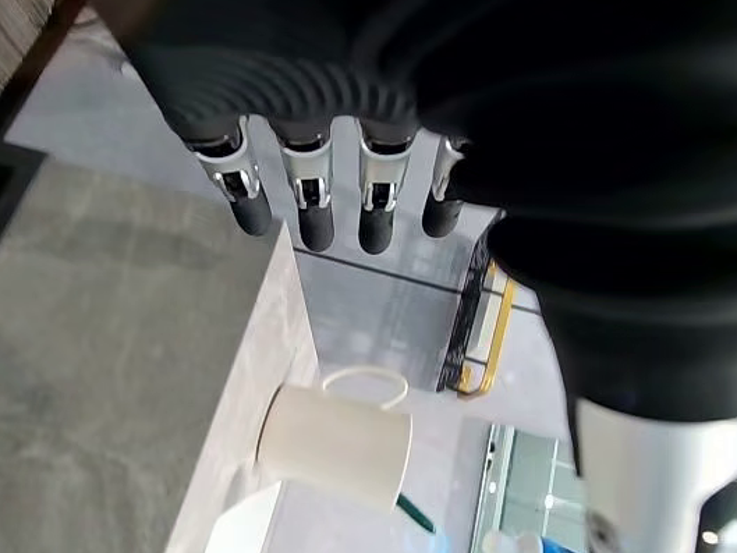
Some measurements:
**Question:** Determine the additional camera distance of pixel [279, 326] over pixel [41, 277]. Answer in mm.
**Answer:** ~79 millimetres

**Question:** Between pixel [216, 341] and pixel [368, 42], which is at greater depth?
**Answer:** pixel [216, 341]

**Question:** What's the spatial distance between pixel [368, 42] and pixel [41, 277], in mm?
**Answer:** ~269 millimetres

